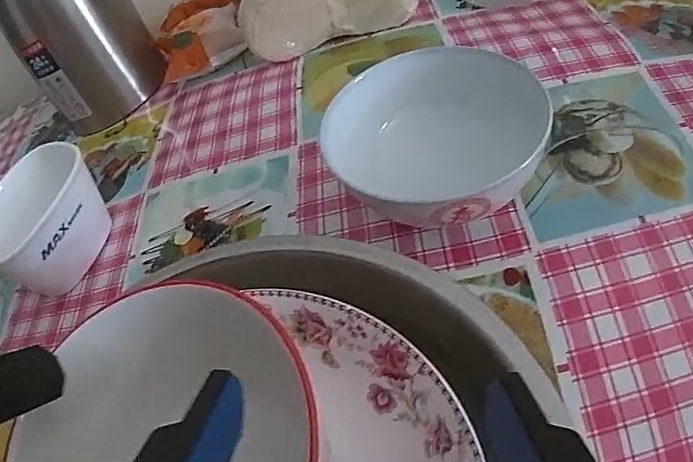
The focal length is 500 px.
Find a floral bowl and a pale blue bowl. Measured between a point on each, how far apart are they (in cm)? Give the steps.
Floral bowl: pixel (417, 455), depth ≈ 15.8 cm
Pale blue bowl: pixel (436, 132), depth ≈ 25.8 cm
Difference across the image ≈ 13.2 cm
Depth difference = 25.8 − 15.8 = 10.0 cm
Distance = √(difference across the image² + depth difference²) = √(13.2² + 10.0²) = 16.6 cm
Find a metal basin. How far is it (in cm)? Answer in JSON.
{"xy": [432, 291], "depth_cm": 17.2}
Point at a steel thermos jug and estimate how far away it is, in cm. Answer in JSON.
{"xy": [64, 6], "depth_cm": 35.4}
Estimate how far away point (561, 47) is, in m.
0.320
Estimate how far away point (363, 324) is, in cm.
17.5
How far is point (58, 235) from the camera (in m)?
0.285
